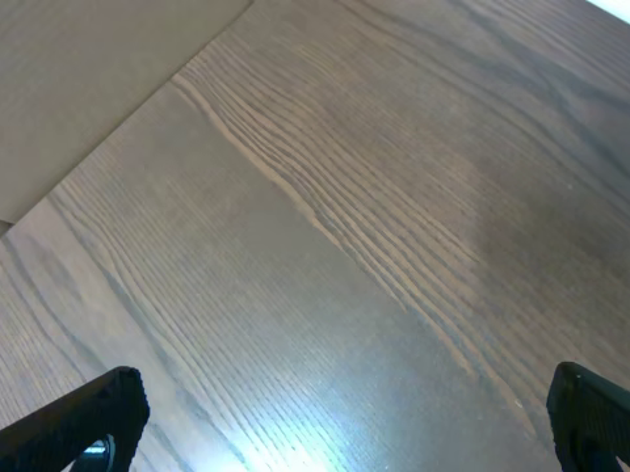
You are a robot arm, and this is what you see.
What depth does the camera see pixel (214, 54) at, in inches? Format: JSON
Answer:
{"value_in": 20}
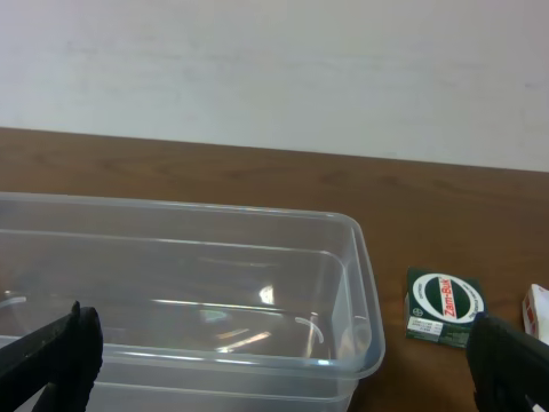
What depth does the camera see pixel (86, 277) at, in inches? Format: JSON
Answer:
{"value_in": 12}
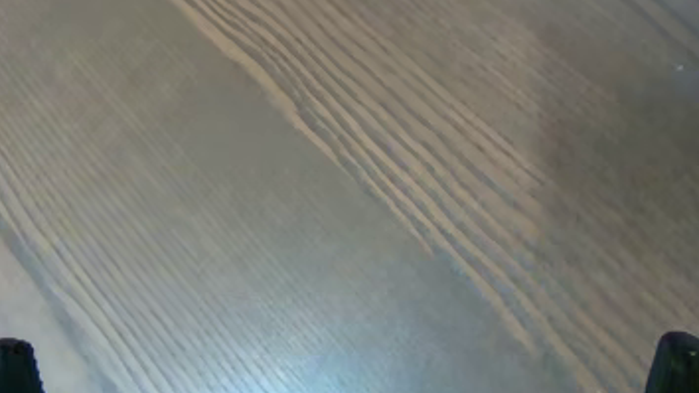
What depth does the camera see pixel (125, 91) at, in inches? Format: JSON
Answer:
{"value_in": 17}
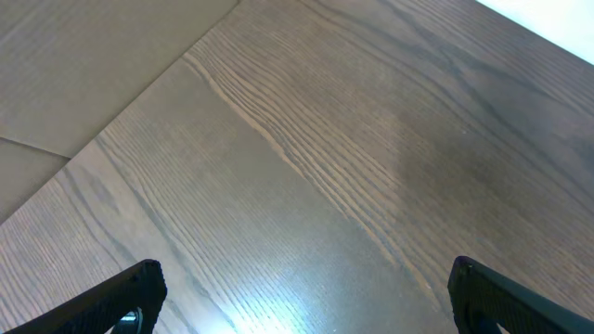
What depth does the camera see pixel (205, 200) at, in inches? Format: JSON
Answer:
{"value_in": 17}
